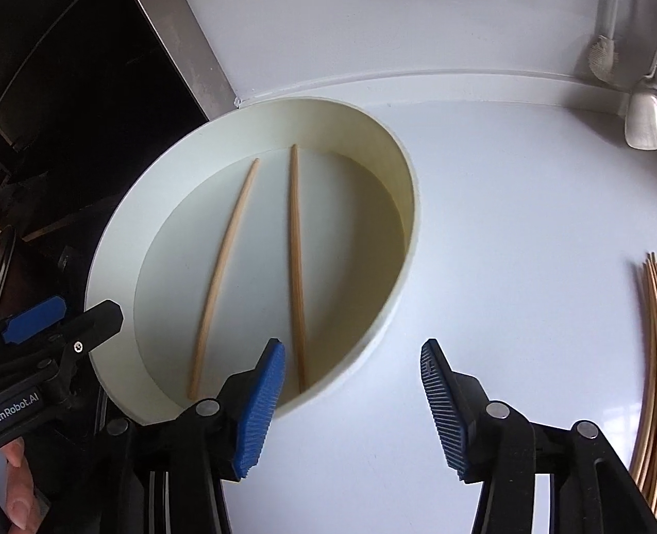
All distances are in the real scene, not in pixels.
* **direct distance the spot at (419, 277)–the spot at (218, 462):** 20.1 centimetres.
* **spatial distance the spot at (318, 376) to the spot at (552, 163):** 29.6 centimetres.
* **camera-to-spot at (419, 277) distance:** 23.5 centimetres.
* **depth to the spot at (318, 376):** 19.2 centimetres.
* **measured depth of the spot at (179, 262):** 27.7 centimetres.
* **the spot at (204, 103) distance from viewpoint:** 30.2 centimetres.
